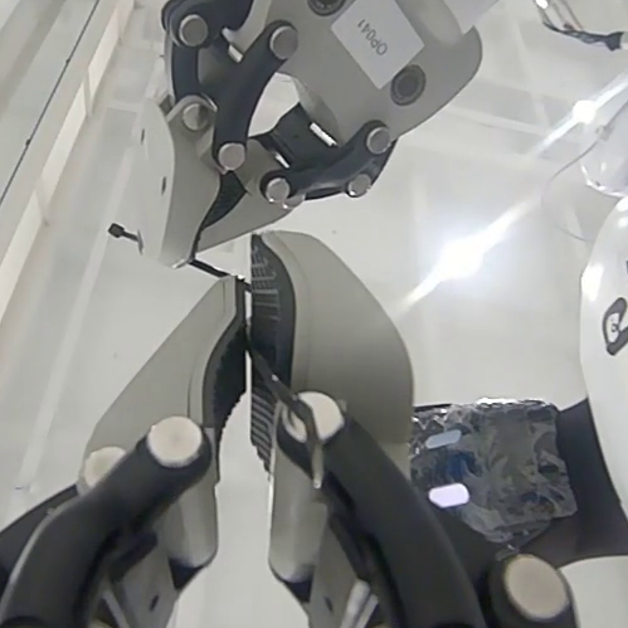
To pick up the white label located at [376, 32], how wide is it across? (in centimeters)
1.8 cm
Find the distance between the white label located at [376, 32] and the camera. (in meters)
0.170 m
